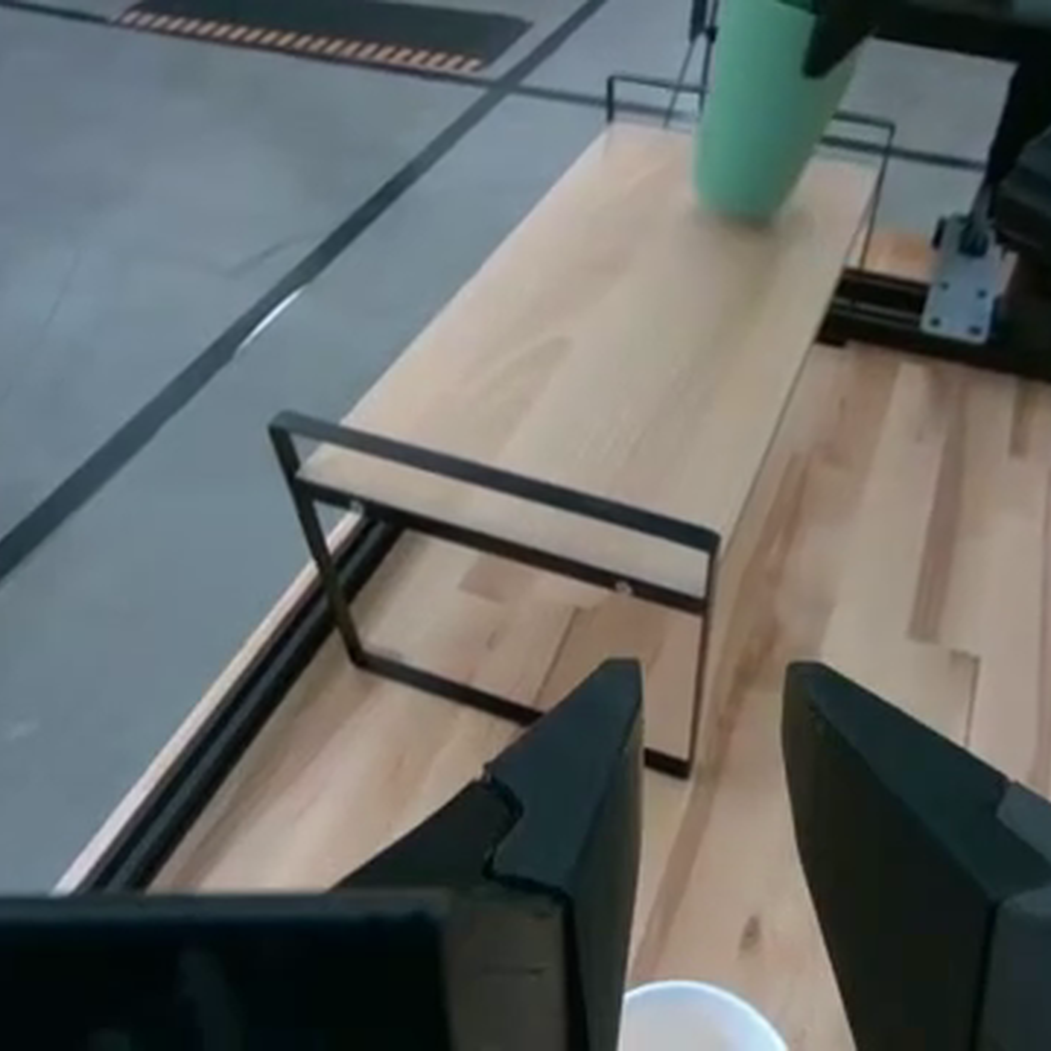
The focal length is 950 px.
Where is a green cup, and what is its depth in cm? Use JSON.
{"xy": [769, 115], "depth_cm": 53.4}
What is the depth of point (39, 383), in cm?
205.6
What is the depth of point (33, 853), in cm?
133.2
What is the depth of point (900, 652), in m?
0.552
